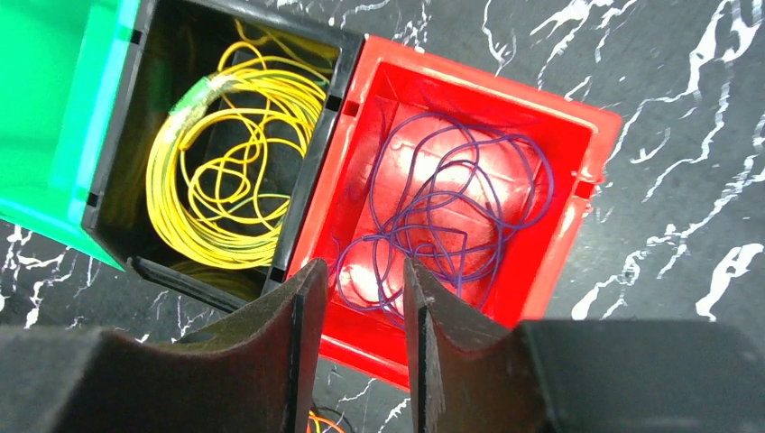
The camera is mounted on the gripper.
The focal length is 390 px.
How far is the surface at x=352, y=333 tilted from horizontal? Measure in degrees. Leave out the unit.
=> 84
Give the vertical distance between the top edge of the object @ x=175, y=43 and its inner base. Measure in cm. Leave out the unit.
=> 7.5
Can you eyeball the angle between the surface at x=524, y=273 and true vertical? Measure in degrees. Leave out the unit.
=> 6
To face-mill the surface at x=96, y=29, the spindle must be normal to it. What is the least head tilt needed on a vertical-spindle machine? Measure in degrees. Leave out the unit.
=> 3
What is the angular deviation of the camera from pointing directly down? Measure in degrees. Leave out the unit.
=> 10
